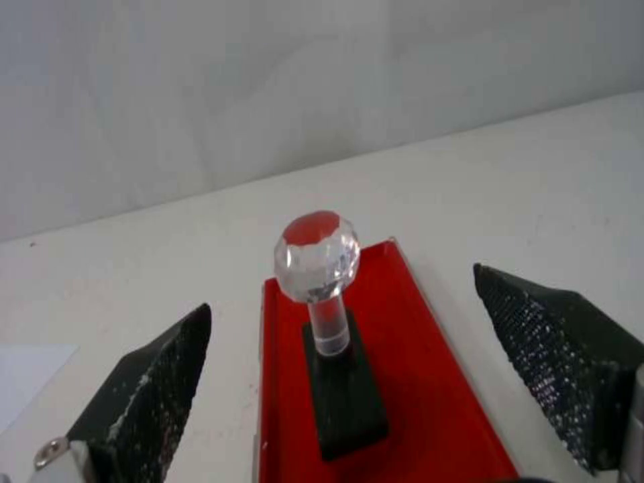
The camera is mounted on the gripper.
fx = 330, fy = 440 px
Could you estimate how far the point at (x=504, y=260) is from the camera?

about 0.198 m

